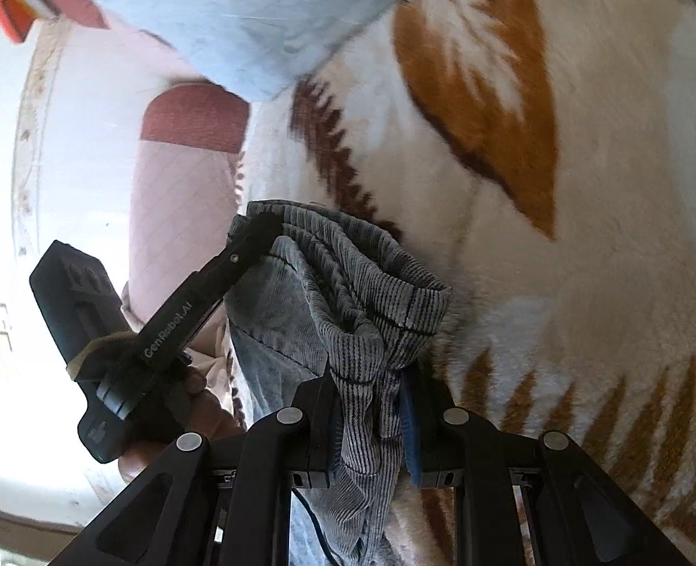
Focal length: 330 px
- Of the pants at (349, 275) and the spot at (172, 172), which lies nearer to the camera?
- The pants at (349, 275)
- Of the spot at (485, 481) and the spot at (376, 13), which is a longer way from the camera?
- The spot at (376, 13)
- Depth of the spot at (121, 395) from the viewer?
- 12 centimeters
